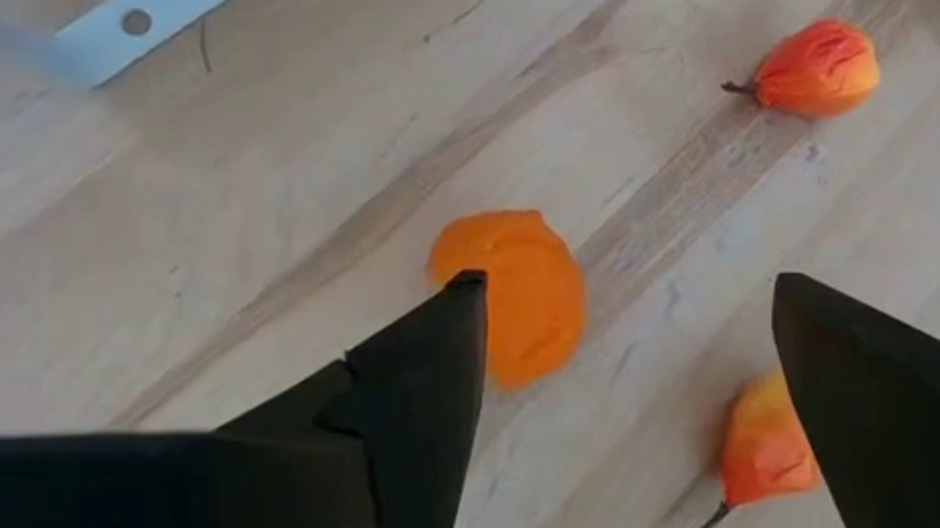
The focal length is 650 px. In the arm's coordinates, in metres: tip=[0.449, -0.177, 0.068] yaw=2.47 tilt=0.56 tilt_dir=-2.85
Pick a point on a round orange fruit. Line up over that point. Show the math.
Round orange fruit: pixel (509, 298)
Going straight down, the gripper lands at: (561, 286)
Error right in the picture: about -0.012 m
Error up in the picture: about -0.002 m
Picture right, in the arm's axes = (cos(yaw), sin(yaw)) = (cos(2.47), sin(2.47)) = (-0.783, 0.622)
Picture up, in the arm's axes = (-sin(yaw), cos(yaw)) = (-0.622, -0.783)
Move = error right * picture right + error up * picture up = -0.012 * (-0.783, 0.622) + (-0.002) * (-0.622, -0.783) = (0.011, -0.006) m
Target = tip + move = (0.449, -0.177) + (0.011, -0.006) = (0.460, -0.183) m
Distance to move = sqrt(0.011^2 + (-0.006)^2) = 0.013 m
Lined up before moving (within 0.02 m)? 0.013 < 0.02, so yes
